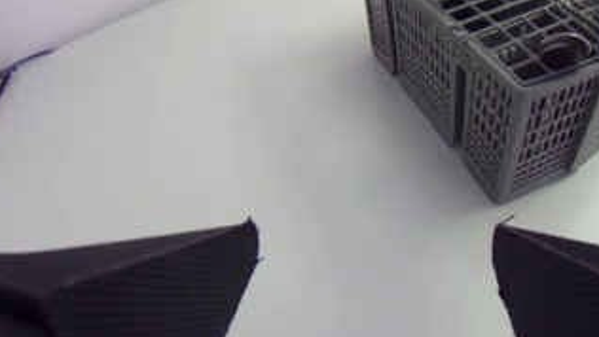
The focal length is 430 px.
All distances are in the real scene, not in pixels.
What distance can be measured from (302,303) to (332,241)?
5.0cm

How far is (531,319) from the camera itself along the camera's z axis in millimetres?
75

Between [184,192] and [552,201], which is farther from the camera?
[184,192]

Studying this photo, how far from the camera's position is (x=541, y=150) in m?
0.238

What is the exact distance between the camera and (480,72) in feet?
0.733

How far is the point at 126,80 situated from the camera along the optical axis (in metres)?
0.488

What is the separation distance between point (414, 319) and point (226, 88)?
28.8cm

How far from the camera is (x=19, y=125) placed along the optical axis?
0.502 meters

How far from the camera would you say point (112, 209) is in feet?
1.212

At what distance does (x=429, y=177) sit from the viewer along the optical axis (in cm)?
31.0

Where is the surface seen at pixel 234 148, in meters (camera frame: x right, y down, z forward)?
(-0.058, -0.017, 0.376)

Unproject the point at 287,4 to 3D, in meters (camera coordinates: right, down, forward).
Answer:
(-0.020, -0.199, 0.501)

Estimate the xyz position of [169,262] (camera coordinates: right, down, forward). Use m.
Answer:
(-0.024, 0.017, 0.074)

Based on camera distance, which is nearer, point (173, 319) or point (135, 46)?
point (173, 319)

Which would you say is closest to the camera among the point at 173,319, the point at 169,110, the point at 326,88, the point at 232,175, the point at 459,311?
the point at 173,319

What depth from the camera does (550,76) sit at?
7.49 inches

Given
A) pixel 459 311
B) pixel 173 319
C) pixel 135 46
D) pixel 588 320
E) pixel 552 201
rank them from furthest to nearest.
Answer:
pixel 135 46 > pixel 552 201 > pixel 459 311 > pixel 173 319 > pixel 588 320

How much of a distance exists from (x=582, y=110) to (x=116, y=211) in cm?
37.8

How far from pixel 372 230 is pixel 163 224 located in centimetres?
17.1

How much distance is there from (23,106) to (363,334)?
55.1 centimetres

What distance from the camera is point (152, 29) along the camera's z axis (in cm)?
54.6

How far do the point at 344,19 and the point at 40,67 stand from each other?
0.485m
